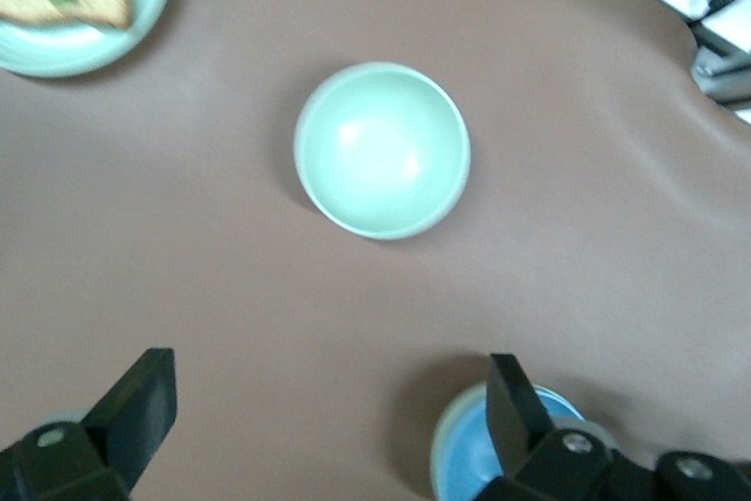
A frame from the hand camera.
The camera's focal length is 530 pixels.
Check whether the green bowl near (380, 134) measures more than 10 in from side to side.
No.
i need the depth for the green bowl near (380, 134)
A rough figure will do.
Around 18 in.
